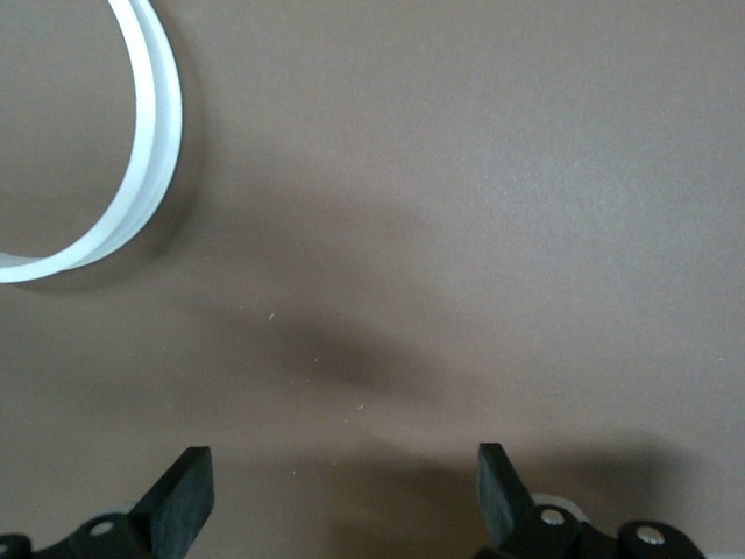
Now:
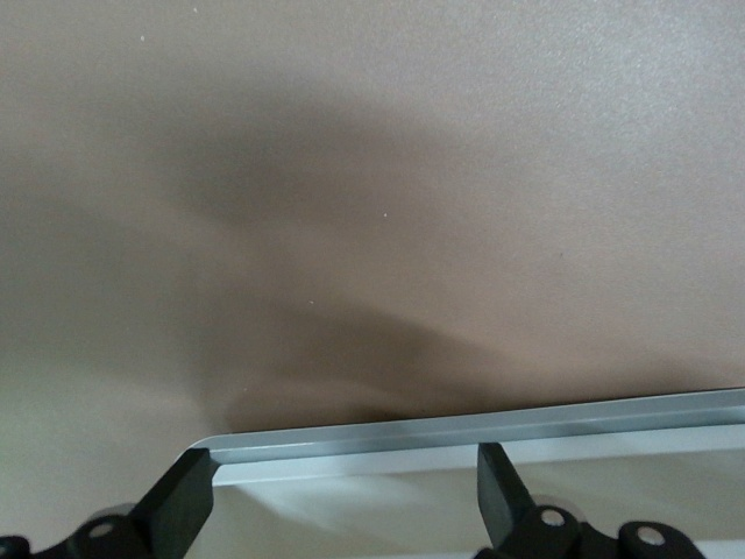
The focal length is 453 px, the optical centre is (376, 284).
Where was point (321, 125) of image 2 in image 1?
[403, 538]
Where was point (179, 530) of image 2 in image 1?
on the gripper
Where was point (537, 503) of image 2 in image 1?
on the gripper
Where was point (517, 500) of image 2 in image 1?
on the gripper
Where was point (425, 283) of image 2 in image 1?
out of view
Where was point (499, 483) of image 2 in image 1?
on the gripper
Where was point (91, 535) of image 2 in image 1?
on the gripper
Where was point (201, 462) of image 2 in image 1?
on the gripper
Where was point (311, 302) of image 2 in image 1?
out of view
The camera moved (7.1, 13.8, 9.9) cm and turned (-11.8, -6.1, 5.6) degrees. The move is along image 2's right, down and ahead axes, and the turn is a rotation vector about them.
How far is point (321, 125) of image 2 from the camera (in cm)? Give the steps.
Same point in image 1: (403, 538)
Lens distortion: small
Corrected for the turn = (403, 538) rotated by (11.8, 6.1, -5.6) degrees = (466, 424)
Disparity in y = 424 - 125 = 299 px
Pixels from centre = 424 - 284 = 140 px
Depth = (focal length × move down - pixels from centre × move ahead) / disparity = (453 × 13.8 - 140 × 9.9) / 299 = (6251.4 - 1386) / 299 = 4865.4 / 299 = 16.3 cm
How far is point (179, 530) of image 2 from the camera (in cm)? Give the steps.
Same point in image 1: it moves with the camera, so can't triangulate
Depth by eye ≈ 12.5 cm
